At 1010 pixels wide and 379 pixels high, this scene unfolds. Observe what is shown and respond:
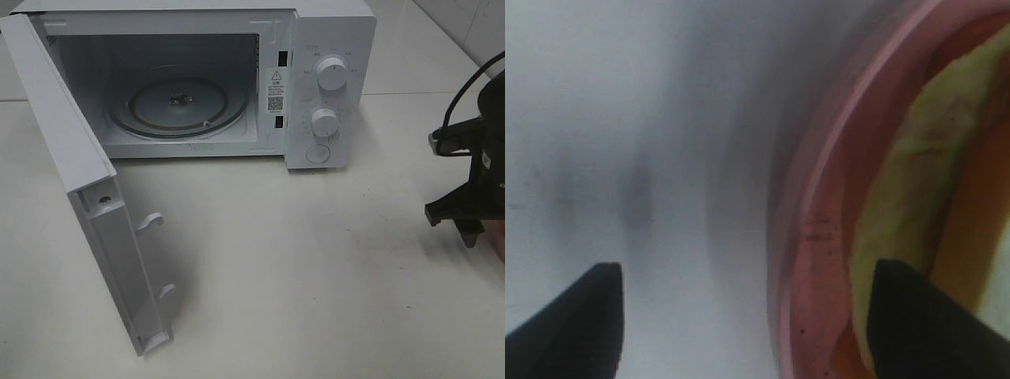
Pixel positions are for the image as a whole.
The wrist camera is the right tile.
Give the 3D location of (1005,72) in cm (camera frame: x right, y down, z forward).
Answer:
(6.3, -3.0, 13.6)

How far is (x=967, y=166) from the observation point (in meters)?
0.137

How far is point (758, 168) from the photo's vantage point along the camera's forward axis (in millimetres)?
163

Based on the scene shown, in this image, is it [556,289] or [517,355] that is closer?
[517,355]

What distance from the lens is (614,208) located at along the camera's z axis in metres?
0.151

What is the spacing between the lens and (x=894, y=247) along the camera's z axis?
15.2 centimetres

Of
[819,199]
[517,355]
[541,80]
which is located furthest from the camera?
[819,199]

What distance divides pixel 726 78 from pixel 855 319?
3.20 inches

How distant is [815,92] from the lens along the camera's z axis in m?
0.162

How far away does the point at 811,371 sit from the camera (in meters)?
0.180

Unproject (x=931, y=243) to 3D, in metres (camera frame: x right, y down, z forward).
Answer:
(0.048, 0.015, 0.147)

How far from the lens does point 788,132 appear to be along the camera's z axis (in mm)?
163

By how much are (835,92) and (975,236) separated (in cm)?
5.6

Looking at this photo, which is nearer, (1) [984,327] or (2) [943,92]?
(1) [984,327]

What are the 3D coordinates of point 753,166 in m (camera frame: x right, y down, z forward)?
(-0.001, -0.007, 0.163)

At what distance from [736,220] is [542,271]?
0.191ft

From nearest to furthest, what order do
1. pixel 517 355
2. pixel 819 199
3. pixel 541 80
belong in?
1. pixel 517 355
2. pixel 541 80
3. pixel 819 199

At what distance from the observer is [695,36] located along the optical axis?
0.473ft

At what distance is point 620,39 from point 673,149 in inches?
1.34

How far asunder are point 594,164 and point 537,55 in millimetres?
32

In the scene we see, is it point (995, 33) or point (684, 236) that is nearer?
point (995, 33)

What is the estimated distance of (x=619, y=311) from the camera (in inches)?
4.49
